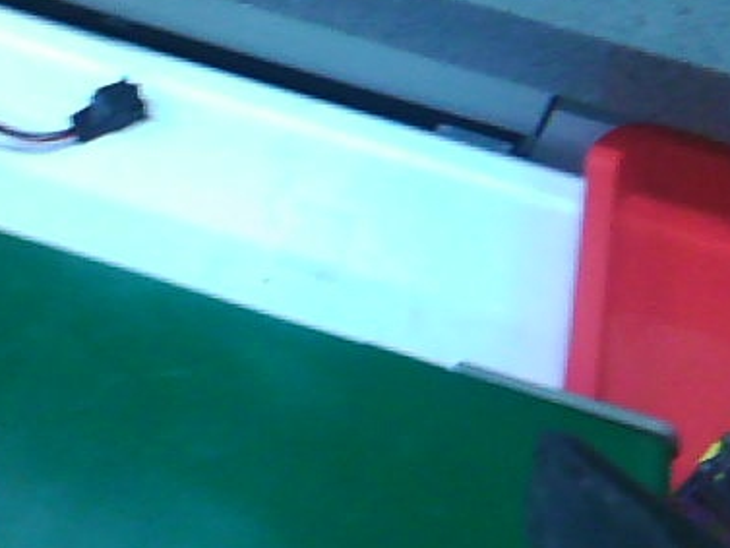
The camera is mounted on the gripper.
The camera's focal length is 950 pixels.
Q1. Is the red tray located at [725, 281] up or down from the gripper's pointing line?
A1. down

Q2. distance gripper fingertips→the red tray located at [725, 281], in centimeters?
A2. 40.0

